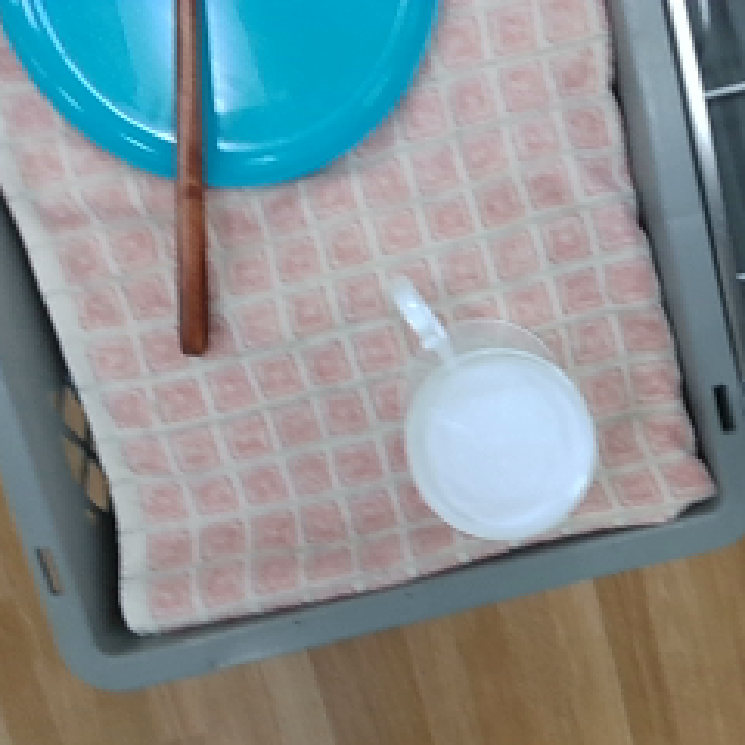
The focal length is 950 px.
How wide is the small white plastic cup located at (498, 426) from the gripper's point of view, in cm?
6.1 cm wide.
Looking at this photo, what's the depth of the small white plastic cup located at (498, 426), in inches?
Its depth is about 13.0 in.
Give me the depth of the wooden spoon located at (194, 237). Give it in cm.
I'd estimate 37.9 cm.
